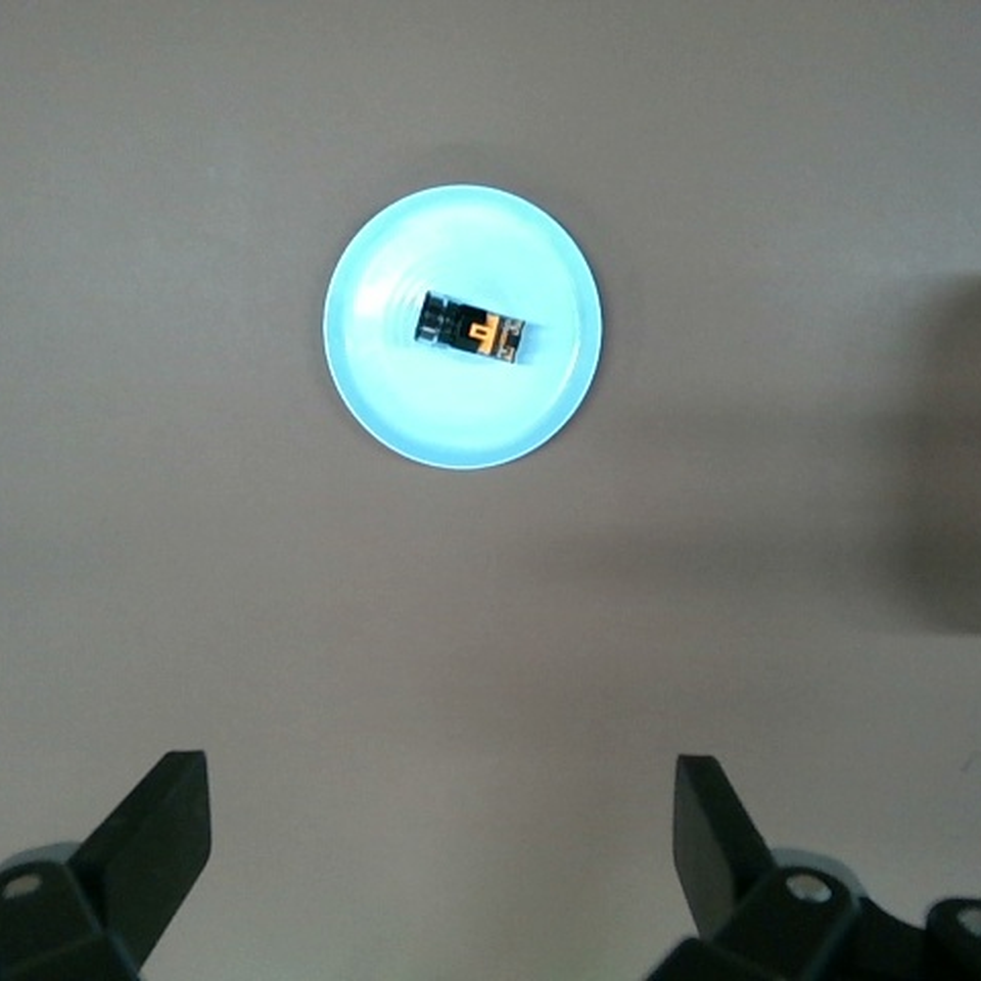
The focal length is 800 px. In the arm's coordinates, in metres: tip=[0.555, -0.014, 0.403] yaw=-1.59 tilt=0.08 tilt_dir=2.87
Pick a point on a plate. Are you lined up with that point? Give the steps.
Plate: at (403, 411)
Where the gripper would land: (487, 495)
Gap right in the image: about -0.057 m
Gap up in the image: about 0.061 m
Image right, in the arm's axes = (cos(yaw), sin(yaw)) = (cos(-1.59), sin(-1.59)) = (-0.019, -1.000)
Image up, in the arm's axes = (-sin(yaw), cos(yaw)) = (1.000, -0.019)
Move = gap right * image right + gap up * image up = -0.057 * (-0.019, -1.000) + 0.061 * (1.000, -0.019) = (0.062, 0.056) m
Goal = tip + move = (0.555, -0.014) + (0.062, 0.056) = (0.617, 0.042) m
Length of the move = sqrt(0.062^2 + 0.056^2) = 0.084 m
Lined up (within 0.02 m)? 0.084 >= 0.02, so no
